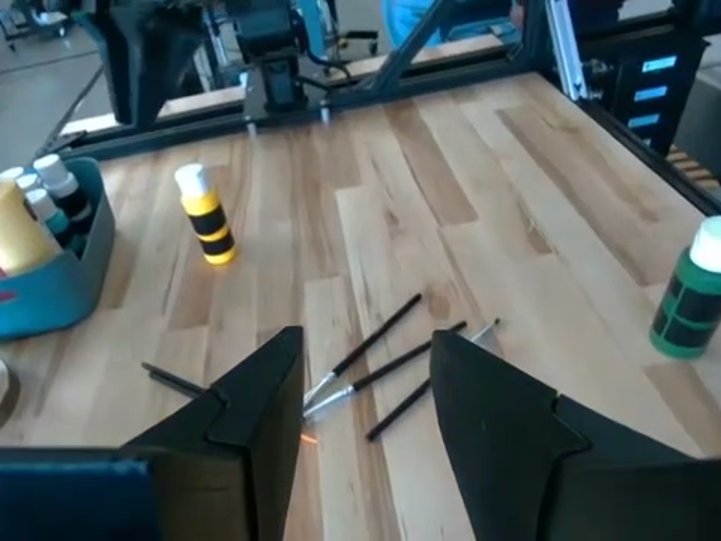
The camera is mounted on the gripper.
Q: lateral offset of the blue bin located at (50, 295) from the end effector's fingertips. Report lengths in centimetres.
25.5 cm to the left
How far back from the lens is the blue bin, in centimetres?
42.7 cm
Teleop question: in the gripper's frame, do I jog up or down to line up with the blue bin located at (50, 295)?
down
